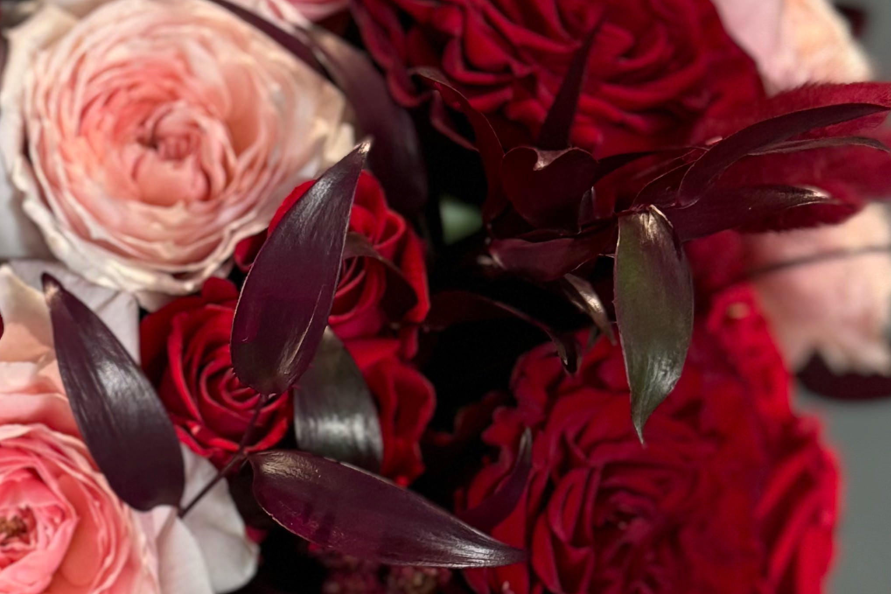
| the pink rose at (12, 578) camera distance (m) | 0.66 |
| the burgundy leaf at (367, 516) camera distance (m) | 0.64 |
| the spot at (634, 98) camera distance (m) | 0.69 |
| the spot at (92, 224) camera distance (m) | 0.68 |
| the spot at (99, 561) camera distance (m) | 0.66 |
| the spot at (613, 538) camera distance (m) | 0.68 |
